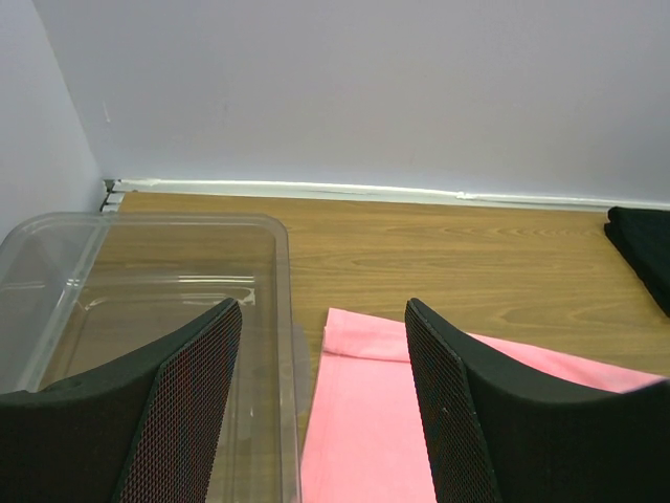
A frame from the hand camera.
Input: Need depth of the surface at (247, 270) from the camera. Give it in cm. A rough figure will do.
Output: 56 centimeters
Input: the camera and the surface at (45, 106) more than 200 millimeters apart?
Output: Yes
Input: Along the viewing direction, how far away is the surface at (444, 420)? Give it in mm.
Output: 98 millimeters
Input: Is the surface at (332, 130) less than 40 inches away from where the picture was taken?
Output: Yes
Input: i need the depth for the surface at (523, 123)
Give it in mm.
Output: 666 millimeters
